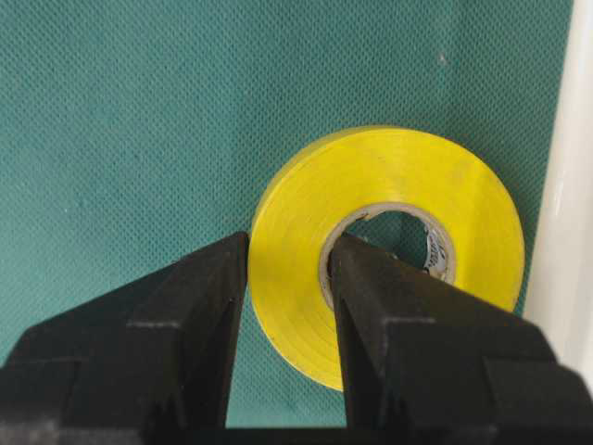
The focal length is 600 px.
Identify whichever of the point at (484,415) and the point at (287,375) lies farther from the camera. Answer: point at (287,375)
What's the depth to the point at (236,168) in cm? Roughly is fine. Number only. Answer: 16
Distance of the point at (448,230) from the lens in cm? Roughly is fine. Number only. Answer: 15
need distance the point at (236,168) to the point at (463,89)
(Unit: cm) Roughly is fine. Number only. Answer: 7
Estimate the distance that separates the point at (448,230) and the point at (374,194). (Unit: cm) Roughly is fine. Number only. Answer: 2
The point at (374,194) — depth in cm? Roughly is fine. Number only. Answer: 15
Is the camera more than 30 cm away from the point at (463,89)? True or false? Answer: false
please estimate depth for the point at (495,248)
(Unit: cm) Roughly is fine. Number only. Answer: 16
